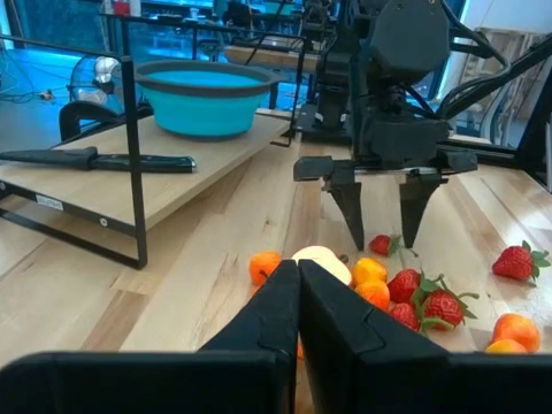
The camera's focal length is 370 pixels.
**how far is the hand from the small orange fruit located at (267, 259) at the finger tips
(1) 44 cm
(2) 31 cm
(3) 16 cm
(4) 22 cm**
4

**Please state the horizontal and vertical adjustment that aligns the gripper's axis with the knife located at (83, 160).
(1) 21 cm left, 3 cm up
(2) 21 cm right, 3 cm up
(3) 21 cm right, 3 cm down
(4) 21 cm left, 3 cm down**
4

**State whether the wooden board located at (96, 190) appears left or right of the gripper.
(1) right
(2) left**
2

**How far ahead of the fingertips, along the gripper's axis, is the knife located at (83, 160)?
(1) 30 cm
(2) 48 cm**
1

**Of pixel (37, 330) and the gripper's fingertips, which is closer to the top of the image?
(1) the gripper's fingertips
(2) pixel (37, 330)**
1

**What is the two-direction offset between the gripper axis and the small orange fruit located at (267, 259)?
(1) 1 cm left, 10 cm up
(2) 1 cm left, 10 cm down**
2

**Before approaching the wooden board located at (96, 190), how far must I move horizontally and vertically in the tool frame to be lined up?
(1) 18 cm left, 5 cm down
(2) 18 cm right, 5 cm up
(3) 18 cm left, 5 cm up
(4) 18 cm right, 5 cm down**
1

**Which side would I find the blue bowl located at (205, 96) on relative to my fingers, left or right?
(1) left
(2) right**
1

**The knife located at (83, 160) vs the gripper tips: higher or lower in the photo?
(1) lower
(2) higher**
2

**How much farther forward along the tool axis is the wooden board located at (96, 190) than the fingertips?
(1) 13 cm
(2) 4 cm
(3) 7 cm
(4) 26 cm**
4

